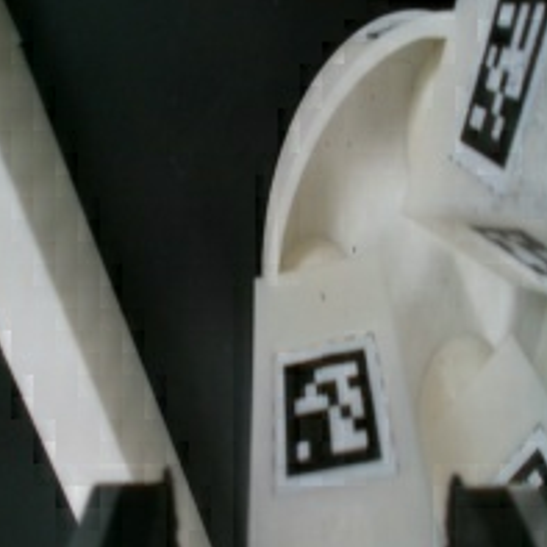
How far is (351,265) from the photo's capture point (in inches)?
4.72

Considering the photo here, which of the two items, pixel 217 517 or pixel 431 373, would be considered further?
pixel 217 517

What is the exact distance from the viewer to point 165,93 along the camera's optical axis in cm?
14.9

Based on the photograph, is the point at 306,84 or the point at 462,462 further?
the point at 306,84

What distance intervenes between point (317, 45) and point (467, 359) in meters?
0.078

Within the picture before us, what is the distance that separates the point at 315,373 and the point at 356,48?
5.7 cm

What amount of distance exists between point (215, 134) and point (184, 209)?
0.73 inches

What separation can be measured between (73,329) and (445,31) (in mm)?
116

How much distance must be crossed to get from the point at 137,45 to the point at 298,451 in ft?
0.319

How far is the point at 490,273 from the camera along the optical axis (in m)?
0.149

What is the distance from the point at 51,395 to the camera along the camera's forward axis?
133 millimetres

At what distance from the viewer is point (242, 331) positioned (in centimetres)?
16.3

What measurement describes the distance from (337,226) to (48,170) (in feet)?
0.306

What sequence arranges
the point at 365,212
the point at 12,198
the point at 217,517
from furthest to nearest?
the point at 217,517
the point at 365,212
the point at 12,198

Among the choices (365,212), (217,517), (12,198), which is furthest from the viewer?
(217,517)

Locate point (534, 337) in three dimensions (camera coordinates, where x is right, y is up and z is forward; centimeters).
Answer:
(8.9, -1.2, 14.8)

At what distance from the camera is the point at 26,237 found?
0.410ft

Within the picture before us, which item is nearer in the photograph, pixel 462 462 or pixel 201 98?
pixel 462 462

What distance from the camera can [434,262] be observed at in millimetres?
148

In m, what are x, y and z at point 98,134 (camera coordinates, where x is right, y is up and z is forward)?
(-0.059, 0.027, 0.151)

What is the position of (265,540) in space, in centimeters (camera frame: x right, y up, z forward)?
(-0.2, -2.9, 8.3)

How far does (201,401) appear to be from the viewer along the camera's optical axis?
0.551 ft

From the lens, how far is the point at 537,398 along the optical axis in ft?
0.387
